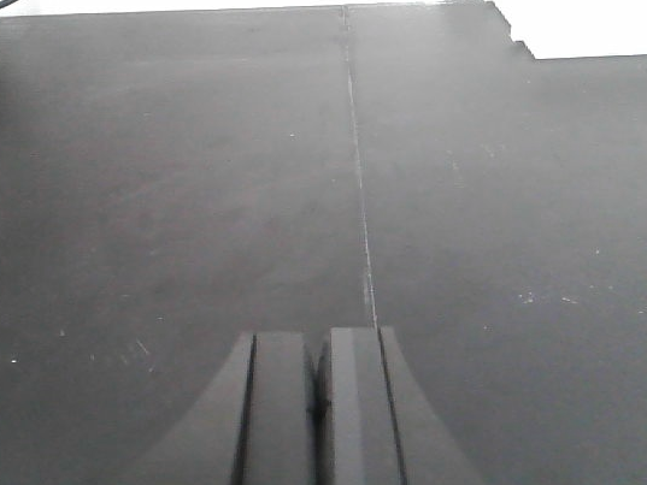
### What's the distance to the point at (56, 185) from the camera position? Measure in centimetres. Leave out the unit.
42.9

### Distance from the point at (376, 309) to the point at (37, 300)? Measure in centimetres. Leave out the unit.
18.8

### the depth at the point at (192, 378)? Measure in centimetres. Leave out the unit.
28.7

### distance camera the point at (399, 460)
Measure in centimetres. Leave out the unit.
8.7

